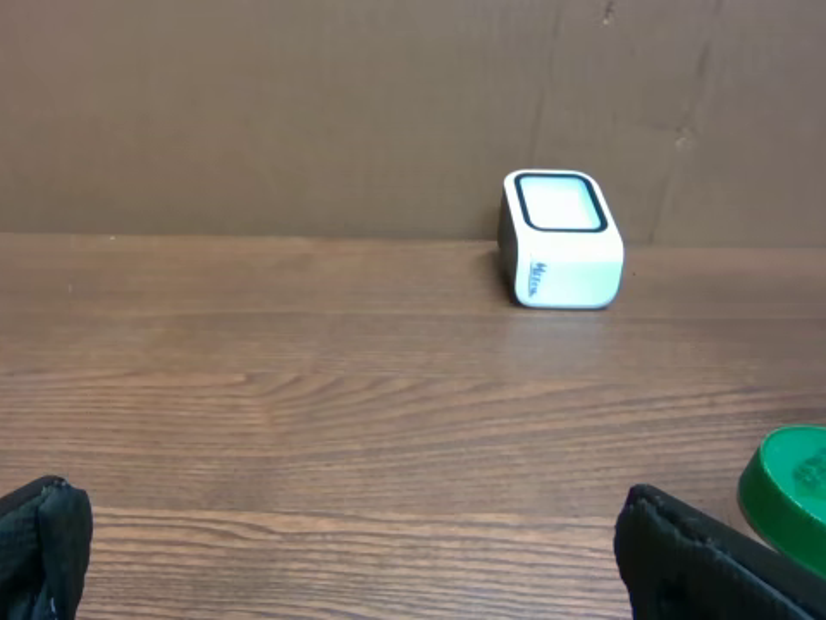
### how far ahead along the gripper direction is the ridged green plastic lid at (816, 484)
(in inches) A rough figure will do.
Around 4 in to go.

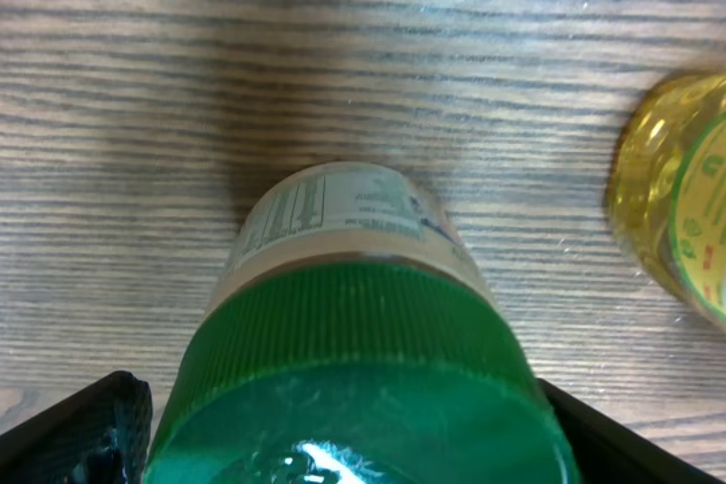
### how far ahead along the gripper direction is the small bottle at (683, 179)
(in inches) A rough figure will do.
Around 1 in to go.

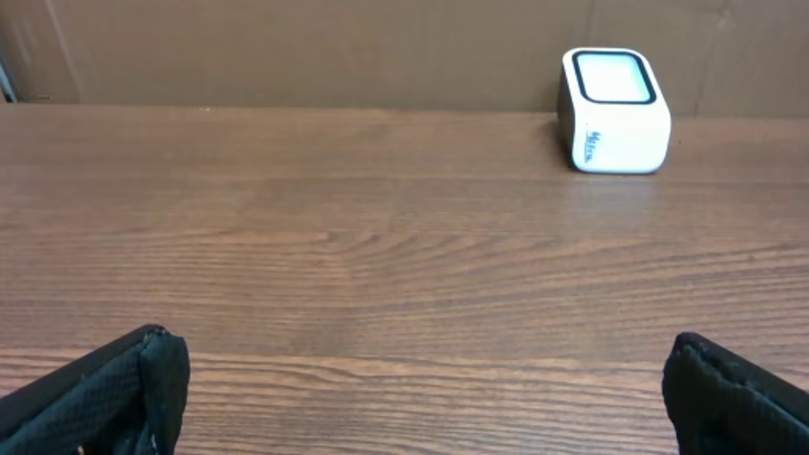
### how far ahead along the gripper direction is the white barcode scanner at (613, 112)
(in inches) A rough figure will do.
Around 15 in to go.

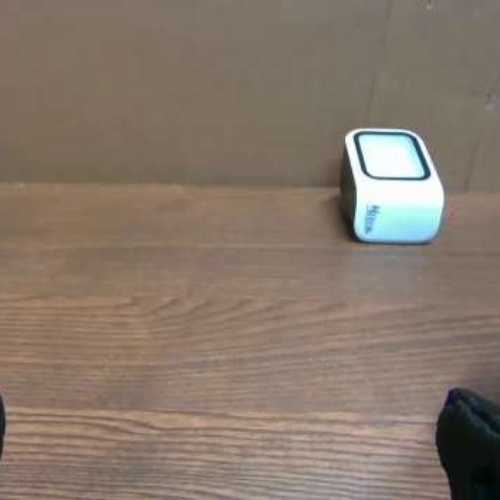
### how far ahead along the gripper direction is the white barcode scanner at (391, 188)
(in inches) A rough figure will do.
Around 15 in to go.

